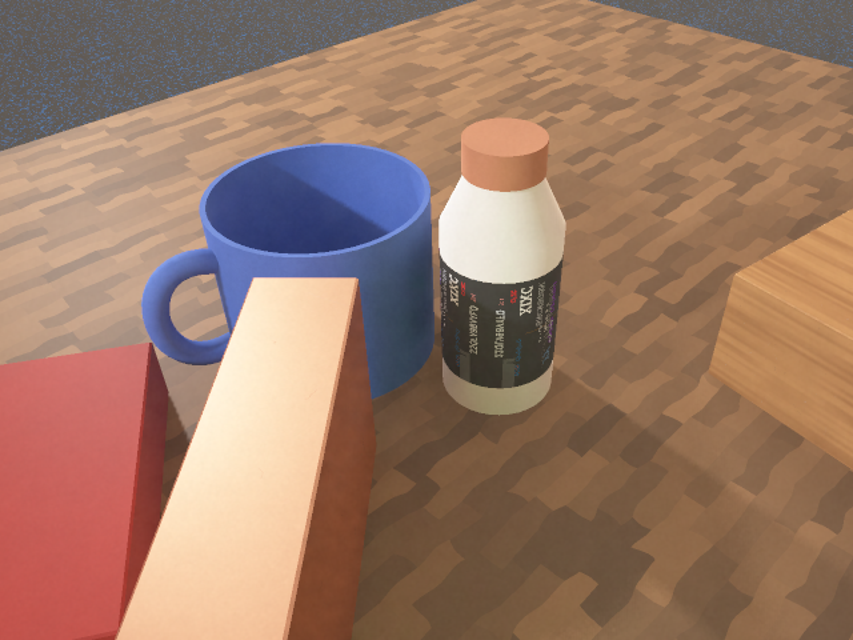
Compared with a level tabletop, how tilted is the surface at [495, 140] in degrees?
0

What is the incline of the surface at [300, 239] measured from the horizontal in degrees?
90

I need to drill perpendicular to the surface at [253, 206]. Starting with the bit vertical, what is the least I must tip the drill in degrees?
90

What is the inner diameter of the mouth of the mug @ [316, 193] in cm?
8.6

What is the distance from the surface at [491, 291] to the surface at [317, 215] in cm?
12.2

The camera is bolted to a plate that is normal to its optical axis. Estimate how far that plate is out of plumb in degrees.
39

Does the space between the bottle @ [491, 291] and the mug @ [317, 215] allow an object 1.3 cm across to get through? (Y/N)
N

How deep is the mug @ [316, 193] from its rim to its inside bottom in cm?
6.9

